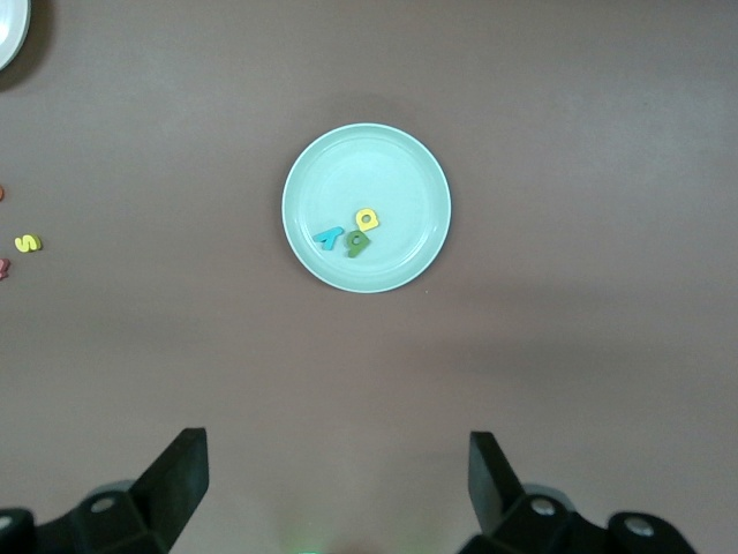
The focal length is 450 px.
How far left/right, up/down and in/out from the fingertips is the blue plate near (360, 166)? Roughly is fine.
Right by 0 cm / up by 15 cm / forward by 39 cm.
